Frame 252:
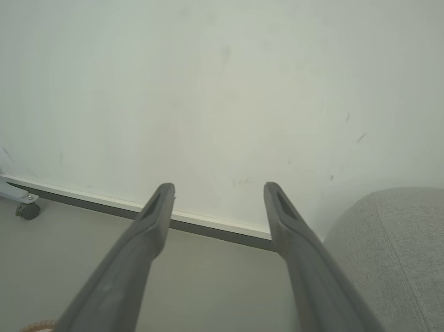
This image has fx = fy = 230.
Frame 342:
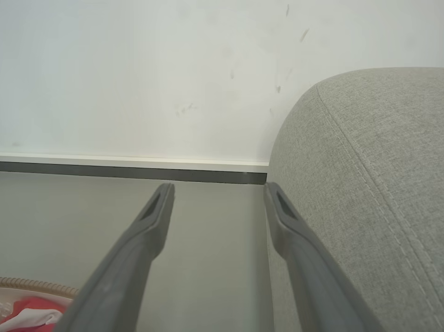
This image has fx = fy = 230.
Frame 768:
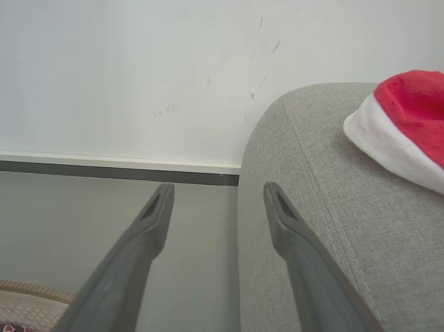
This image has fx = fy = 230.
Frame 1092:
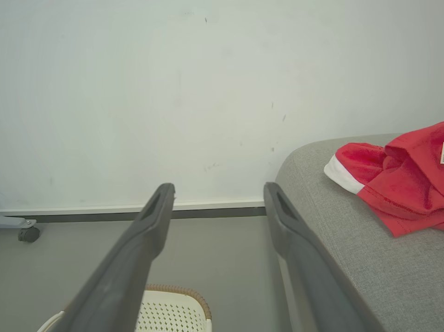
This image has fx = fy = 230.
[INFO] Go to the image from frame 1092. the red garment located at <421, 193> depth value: 9 in
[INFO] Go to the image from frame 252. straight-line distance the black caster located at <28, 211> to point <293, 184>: 32 in
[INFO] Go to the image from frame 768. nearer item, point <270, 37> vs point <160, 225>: Point <160, 225>
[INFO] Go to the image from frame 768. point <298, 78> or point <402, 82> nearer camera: Point <402, 82>
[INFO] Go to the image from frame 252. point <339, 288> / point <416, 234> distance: 10 in
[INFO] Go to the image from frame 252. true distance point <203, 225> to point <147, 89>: 15 in
